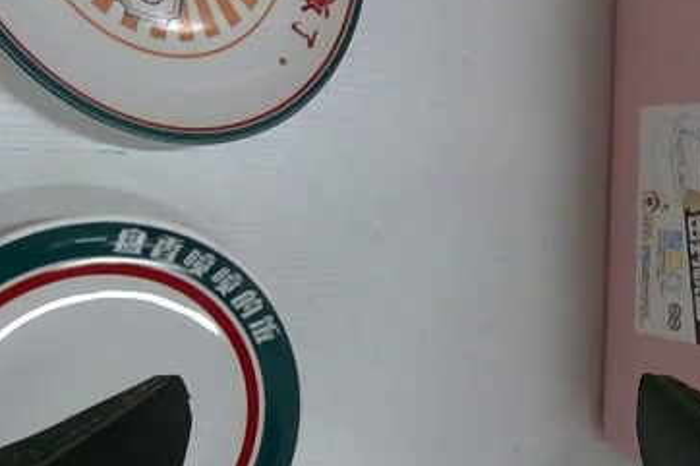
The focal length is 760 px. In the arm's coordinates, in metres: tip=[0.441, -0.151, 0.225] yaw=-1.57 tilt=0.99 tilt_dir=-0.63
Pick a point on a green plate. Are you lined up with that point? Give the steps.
Green plate: pixel (66, 345)
Where the gripper would land if lowered straight down: (79, 296)
Gap right in the image ≈ -0.006 m
Gap up in the image ≈ -0.019 m
Image right, in the arm's axes = (cos(yaw), sin(yaw)) = (cos(-1.57), sin(-1.57)) = (0.001, -1.000)
Image up, in the arm's axes = (-sin(yaw), cos(yaw)) = (1.000, 0.001)
Move = gap right × image right + gap up × image up = -0.006 × (0.001, -1.000) + (-0.019) × (1.000, 0.001) = (-0.019, 0.006) m
Target = tip + move = (0.441, -0.151) + (-0.019, 0.006) = (0.422, -0.145) m
Distance to move = √((-0.019)² + 0.006²) = 0.01992 m
Lined up (within 0.02 m)? 0.01992 < 0.02, so yes
